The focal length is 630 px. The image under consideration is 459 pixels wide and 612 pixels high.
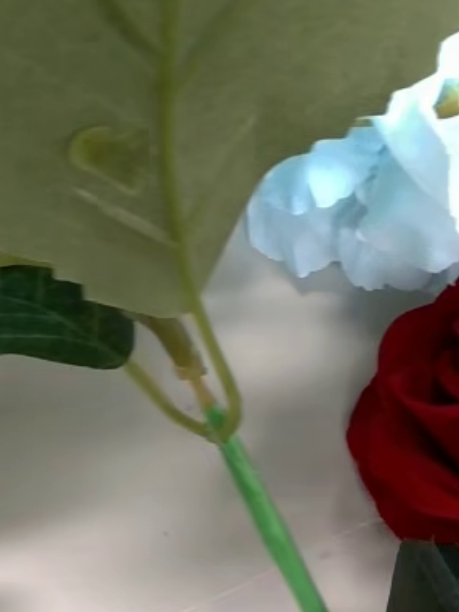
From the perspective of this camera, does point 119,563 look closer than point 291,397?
Yes

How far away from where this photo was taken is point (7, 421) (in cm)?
13.7

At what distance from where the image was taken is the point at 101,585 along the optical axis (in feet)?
0.44

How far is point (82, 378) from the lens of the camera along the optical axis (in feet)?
0.47

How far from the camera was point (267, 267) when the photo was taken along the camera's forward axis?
0.544 ft

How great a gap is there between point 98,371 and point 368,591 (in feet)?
0.26

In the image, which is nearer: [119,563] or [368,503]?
[119,563]

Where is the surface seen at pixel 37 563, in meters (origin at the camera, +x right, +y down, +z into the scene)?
(-0.040, 0.053, 0.132)

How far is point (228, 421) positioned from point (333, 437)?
0.087 feet

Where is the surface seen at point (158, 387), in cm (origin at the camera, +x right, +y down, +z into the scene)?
(-1.7, 1.9, 14.8)

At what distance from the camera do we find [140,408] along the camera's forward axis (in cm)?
14.7

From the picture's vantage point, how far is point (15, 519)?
0.436ft

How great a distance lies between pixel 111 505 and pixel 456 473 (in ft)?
0.23

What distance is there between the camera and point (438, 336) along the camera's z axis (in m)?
0.14

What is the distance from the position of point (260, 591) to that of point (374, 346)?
0.215 feet

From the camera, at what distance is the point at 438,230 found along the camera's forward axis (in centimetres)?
14.2

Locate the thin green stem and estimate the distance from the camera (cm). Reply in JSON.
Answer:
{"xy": [280, 545], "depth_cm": 14.8}
